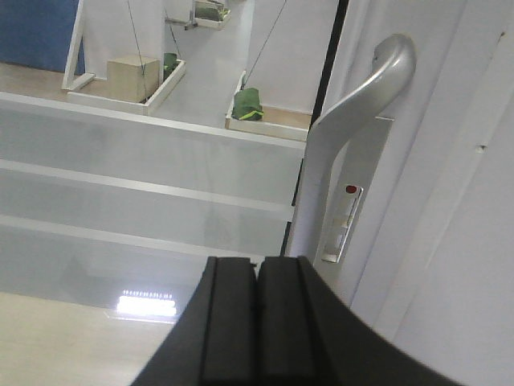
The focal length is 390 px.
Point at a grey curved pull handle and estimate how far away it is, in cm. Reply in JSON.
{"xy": [348, 116], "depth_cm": 26.6}
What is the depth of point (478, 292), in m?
0.392
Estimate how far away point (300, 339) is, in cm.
8.0
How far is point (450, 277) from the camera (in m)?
0.388
